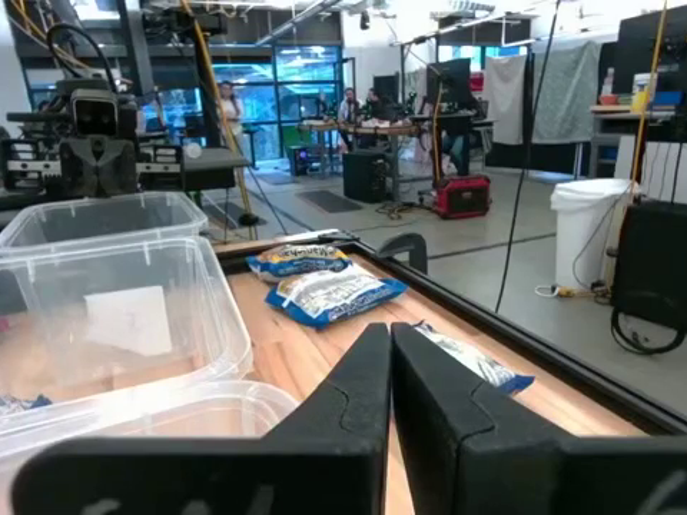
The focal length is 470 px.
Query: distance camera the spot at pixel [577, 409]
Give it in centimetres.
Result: about 38.8 centimetres
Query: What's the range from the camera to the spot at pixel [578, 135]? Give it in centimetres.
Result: about 612.3 centimetres
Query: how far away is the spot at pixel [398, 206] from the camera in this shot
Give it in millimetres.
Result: about 5037 millimetres
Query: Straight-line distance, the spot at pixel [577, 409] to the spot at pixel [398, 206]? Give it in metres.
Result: about 4.716 metres
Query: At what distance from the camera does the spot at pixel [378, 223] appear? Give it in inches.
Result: about 175.9 inches
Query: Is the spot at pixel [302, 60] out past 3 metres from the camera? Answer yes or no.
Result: yes
